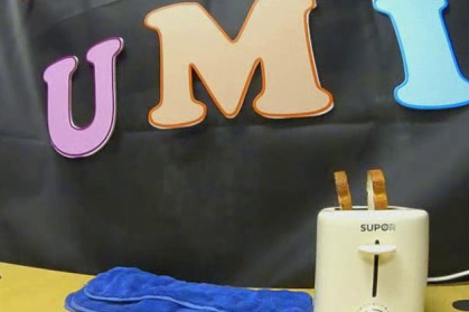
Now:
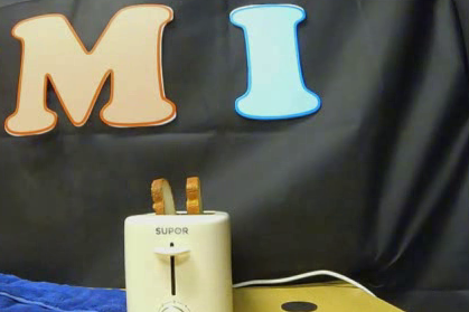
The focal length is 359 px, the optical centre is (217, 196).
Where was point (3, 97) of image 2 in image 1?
[143, 90]
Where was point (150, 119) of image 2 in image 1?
[307, 109]
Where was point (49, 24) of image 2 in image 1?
[185, 12]
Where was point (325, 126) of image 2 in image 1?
out of view
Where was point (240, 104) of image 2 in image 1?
[399, 93]
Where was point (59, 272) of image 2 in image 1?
[210, 272]
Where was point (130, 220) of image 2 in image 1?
[324, 216]
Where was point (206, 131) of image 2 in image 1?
[365, 121]
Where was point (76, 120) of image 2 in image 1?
[227, 111]
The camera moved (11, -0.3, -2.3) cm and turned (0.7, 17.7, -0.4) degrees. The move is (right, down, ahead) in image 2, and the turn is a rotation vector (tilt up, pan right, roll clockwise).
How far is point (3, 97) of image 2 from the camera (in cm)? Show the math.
Match in image 1: (143, 90)
Lens distortion: too large to triangulate
Depth ≈ 71.8 cm
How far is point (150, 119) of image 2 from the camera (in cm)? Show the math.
Match in image 1: (307, 109)
Lens distortion: too large to triangulate
Depth ≈ 73.9 cm
